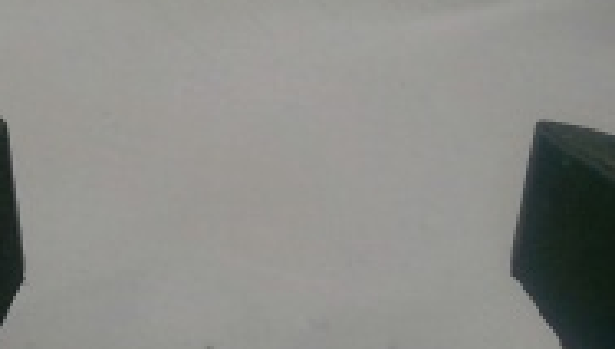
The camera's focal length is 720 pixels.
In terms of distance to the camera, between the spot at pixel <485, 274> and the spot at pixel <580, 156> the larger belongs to the spot at pixel <485, 274>.
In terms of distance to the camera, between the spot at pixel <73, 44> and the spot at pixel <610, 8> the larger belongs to the spot at pixel <610, 8>.
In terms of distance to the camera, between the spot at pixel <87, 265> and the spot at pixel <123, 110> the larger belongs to the spot at pixel <123, 110>.
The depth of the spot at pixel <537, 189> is 0.107 metres.
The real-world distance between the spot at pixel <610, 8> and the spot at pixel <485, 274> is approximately 0.184 metres.
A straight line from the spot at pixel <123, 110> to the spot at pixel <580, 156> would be 0.149 metres long.
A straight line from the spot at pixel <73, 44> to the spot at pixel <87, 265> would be 0.097 metres long.
